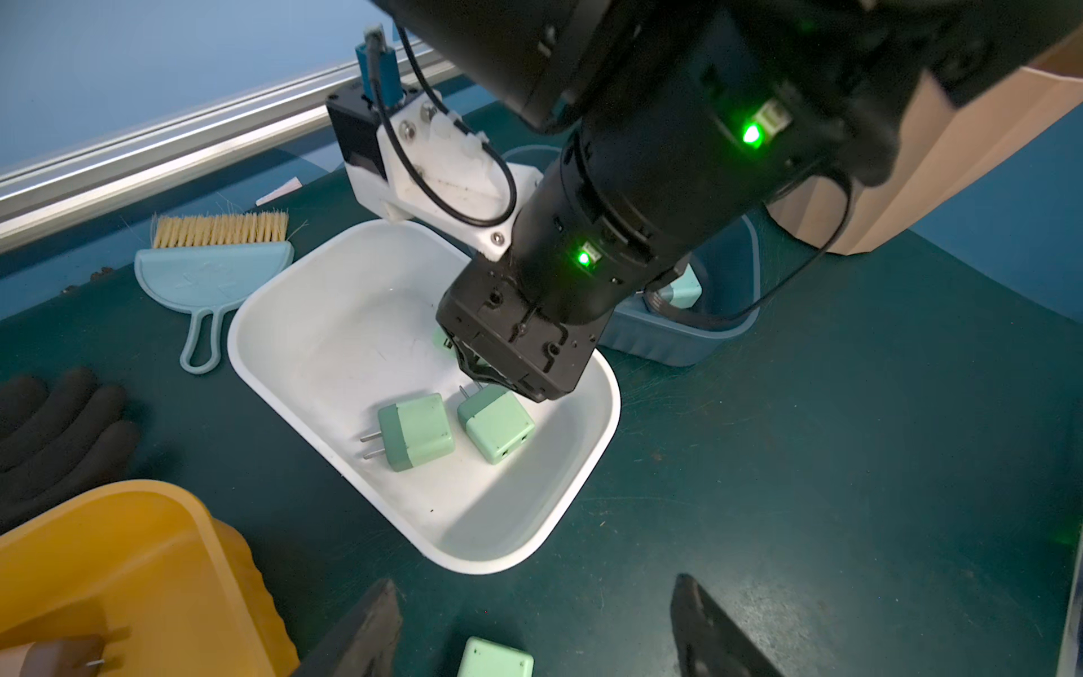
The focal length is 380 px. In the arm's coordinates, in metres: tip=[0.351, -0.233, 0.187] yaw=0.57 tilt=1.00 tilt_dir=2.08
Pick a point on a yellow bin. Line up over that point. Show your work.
Yellow bin: at (117, 557)
Spot straight below the gripper: (508, 589)
Gap right in the picture ~ -0.228 m
Gap up in the picture ~ 0.014 m
Picture right, in the arm's axes = (cos(yaw), sin(yaw)) = (cos(0.57), sin(0.57)) = (0.842, 0.540)
Picture up, in the arm's axes = (-sin(yaw), cos(yaw)) = (-0.540, 0.842)
Move = gap right * picture right + gap up * picture up = -0.228 * (0.842, 0.540) + 0.014 * (-0.540, 0.842) = (-0.200, -0.111) m
New position = tip + move = (0.351, -0.233) + (-0.200, -0.111) = (0.151, -0.344) m
Length of the move = sqrt((-0.200)**2 + (-0.111)**2) = 0.229 m
Already lined up (within 0.02 m)? 0.229 >= 0.02, so no
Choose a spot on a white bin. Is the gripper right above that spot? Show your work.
White bin: at (328, 329)
Spot straight below the gripper: (508, 589)
Gap right in the picture ~ -0.150 m
Gap up in the picture ~ 0.168 m
Picture right, in the arm's axes = (cos(yaw), sin(yaw)) = (cos(0.57), sin(0.57)) = (0.842, 0.540)
Picture up, in the arm's axes = (-sin(yaw), cos(yaw)) = (-0.540, 0.842)
Move = gap right * picture right + gap up * picture up = -0.150 * (0.842, 0.540) + 0.168 * (-0.540, 0.842) = (-0.217, 0.060) m
New position = tip + move = (0.351, -0.233) + (-0.217, 0.060) = (0.134, -0.173) m
Length of the move = sqrt((-0.217)**2 + 0.060**2) = 0.225 m
Lined up (within 0.02 m)? 0.225 >= 0.02, so no
